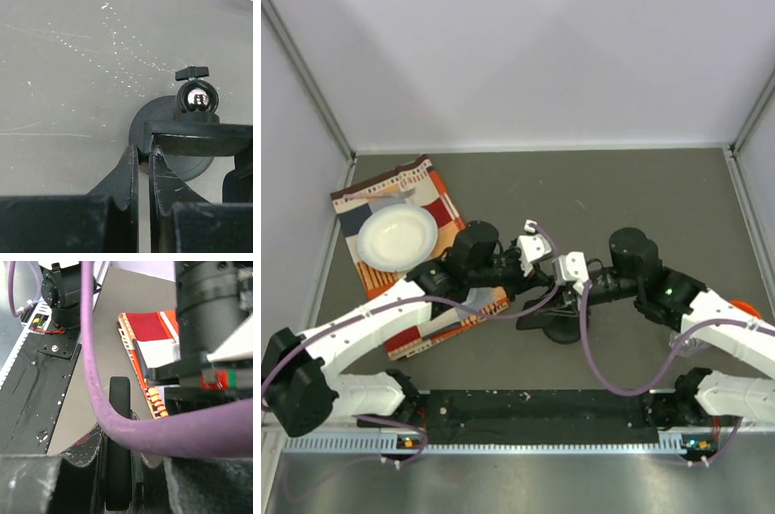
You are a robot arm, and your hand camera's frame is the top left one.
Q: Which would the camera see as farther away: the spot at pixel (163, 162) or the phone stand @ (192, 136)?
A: The phone stand @ (192, 136) is deeper.
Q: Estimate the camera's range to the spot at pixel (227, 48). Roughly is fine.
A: It's roughly 35 cm from the lens.
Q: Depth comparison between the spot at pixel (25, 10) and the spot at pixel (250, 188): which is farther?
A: The spot at pixel (25, 10) is deeper.
